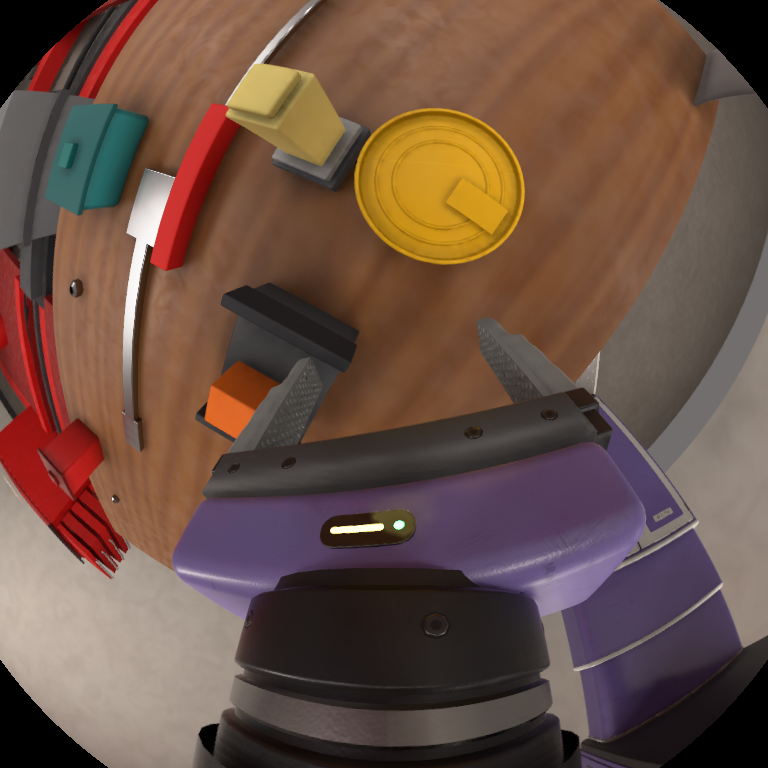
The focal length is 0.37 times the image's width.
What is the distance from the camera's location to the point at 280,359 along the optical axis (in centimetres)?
22.9

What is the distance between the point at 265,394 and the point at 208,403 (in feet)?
0.158

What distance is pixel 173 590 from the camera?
267.8 cm

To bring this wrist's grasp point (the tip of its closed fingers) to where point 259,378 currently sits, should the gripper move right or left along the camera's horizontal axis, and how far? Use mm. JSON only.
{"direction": "left", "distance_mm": 113}

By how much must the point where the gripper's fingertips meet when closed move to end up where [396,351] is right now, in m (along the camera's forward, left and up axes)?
(0.084, -0.004, 0.011)

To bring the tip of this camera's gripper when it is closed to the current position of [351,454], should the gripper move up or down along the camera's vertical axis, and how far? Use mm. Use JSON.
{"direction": "down", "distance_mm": 38}

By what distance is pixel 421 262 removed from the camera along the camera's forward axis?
228mm

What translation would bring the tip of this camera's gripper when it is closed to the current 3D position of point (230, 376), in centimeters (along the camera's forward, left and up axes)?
(2.2, 13.1, -1.4)

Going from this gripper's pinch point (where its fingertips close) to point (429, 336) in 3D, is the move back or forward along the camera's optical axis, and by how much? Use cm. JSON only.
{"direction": "forward", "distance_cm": 7.5}

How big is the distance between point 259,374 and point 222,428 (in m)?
0.056

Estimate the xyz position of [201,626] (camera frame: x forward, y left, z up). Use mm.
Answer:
(2500, 2714, -3607)

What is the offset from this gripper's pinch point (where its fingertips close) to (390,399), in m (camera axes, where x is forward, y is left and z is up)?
(0.110, 0.001, -0.036)

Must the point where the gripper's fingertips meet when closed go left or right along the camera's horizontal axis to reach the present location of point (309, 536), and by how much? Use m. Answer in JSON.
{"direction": "left", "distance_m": 0.023}

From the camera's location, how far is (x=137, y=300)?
0.775 ft

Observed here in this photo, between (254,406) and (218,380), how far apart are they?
1.45 inches

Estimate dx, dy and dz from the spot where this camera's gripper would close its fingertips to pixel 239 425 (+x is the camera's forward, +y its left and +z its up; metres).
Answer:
(0.018, 0.121, -0.052)

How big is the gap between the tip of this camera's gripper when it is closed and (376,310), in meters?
0.082

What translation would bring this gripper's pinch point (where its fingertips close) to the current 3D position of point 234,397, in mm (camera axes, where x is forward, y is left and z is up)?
(8, 119, -30)

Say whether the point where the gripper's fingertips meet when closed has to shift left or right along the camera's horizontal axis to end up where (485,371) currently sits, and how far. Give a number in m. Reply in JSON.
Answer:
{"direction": "right", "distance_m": 0.094}

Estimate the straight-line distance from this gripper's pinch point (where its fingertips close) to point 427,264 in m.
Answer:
0.098
